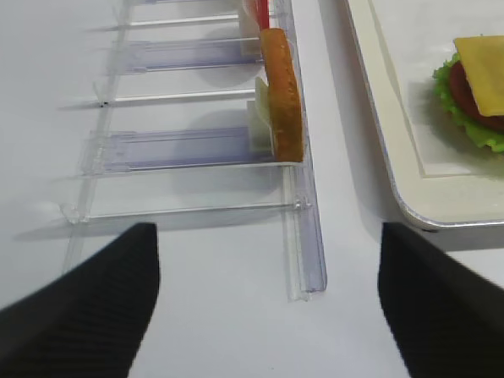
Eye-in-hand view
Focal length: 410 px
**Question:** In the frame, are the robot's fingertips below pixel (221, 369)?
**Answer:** no

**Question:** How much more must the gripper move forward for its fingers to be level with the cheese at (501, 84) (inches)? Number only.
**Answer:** 7.9

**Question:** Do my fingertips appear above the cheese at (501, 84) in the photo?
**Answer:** no

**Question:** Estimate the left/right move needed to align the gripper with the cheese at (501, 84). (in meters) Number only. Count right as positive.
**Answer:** 0.172

